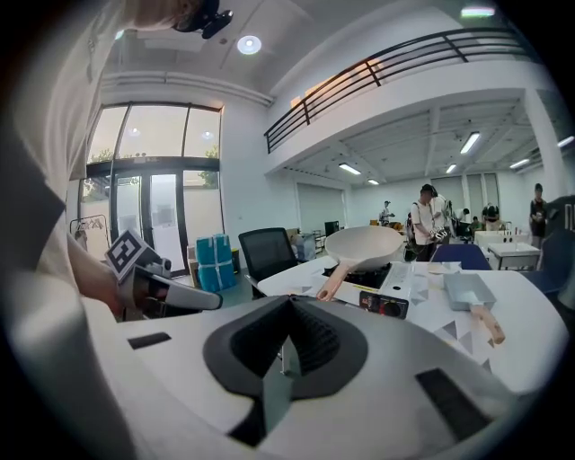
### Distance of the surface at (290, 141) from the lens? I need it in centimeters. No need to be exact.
approximately 269 cm

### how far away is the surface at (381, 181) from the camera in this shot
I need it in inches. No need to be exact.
approximately 188 in

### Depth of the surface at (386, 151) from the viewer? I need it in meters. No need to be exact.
approximately 2.77 m

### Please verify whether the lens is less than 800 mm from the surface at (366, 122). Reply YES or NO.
NO

